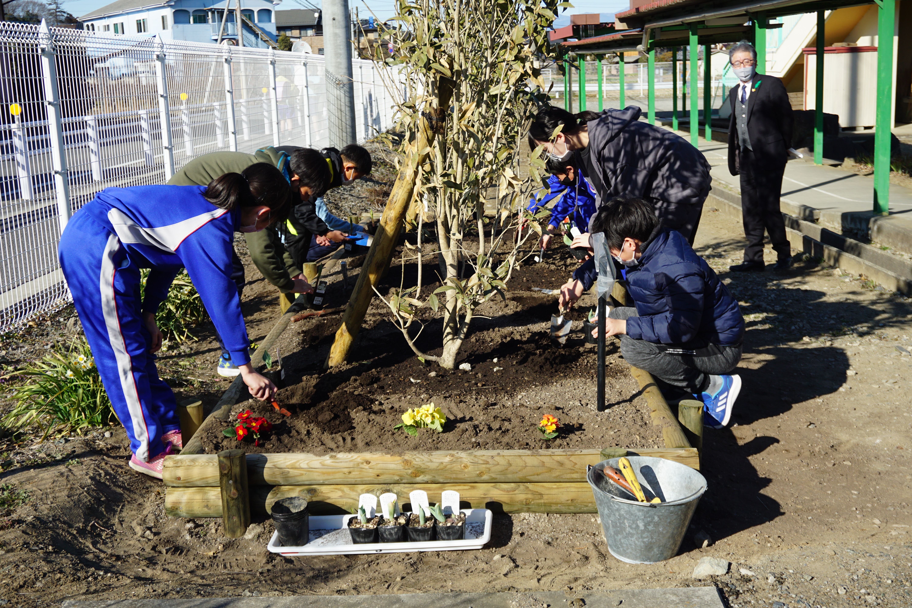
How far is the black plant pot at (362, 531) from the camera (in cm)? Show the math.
Opposite edges: (349, 530), (377, 530)
Actual span parallel to the image plane: about 11.4 cm
Apparent span = 377 - 349 = 28 px
Focal length: about 750 px
Depth = focal length * actual span / apparent span = 750 * 11.4 / 28 = 305.4 cm
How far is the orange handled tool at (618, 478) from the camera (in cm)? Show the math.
Opposite edges: (603, 469), (634, 492)
Actual span parallel to the image plane: about 15.5 cm
Apparent span = sqrt((634 - 603)^2 + (492 - 469)^2) = 39 px
Depth = focal length * actual span / apparent span = 750 * 15.5 / 39 = 298.1 cm
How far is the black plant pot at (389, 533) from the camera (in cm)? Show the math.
Opposite edges: (378, 533), (404, 533)
Actual span parallel to the image plane: about 10.8 cm
Apparent span = 404 - 378 = 26 px
Depth = focal length * actual span / apparent span = 750 * 10.8 / 26 = 311.5 cm
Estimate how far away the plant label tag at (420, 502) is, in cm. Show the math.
Opposite edges: (421, 490), (425, 516)
Actual span parallel to the image plane: about 11.0 cm
Apparent span = sqrt((425 - 421)^2 + (516 - 490)^2) = 26 px
Depth = focal length * actual span / apparent span = 750 * 11.0 / 26 = 317.3 cm
